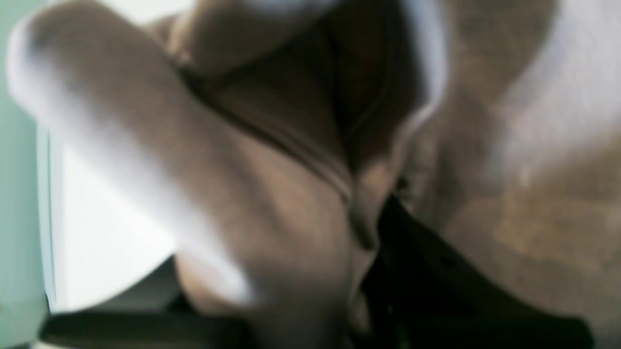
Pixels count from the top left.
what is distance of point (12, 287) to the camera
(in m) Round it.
0.44 m
